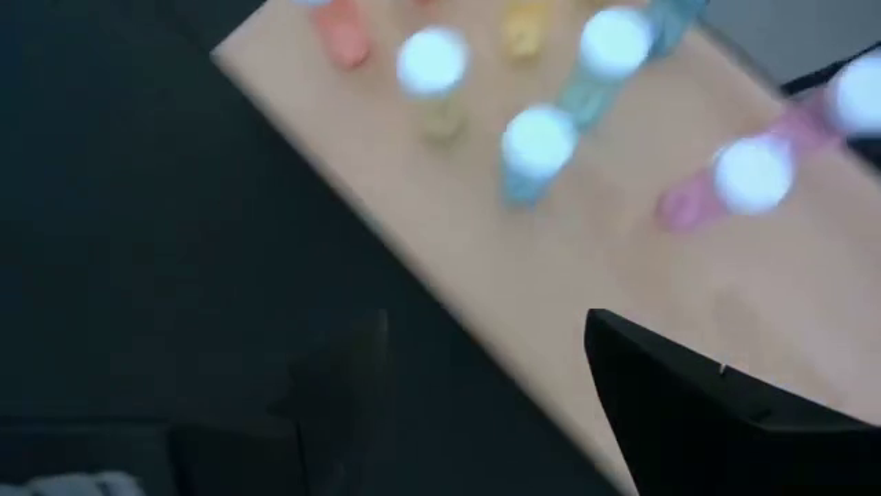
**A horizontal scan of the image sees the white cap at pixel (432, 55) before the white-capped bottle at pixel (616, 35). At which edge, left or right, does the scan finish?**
right

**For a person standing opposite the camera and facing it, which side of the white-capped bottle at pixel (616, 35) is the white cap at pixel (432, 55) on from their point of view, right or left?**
right

